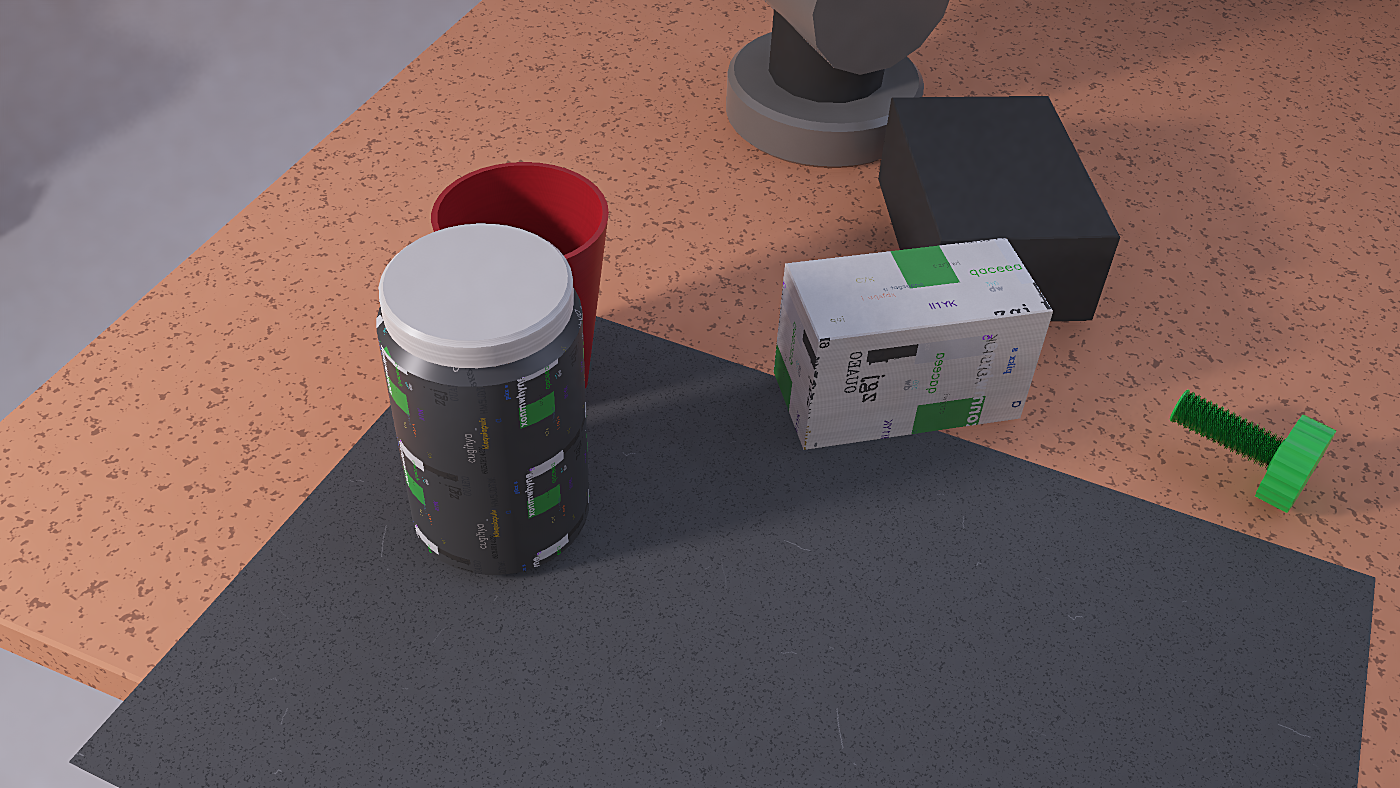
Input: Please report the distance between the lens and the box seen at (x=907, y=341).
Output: The depth is 629 millimeters.
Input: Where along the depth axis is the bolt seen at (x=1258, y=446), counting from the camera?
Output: Looks like 648 millimeters.
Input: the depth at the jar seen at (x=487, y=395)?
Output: 515 millimeters.
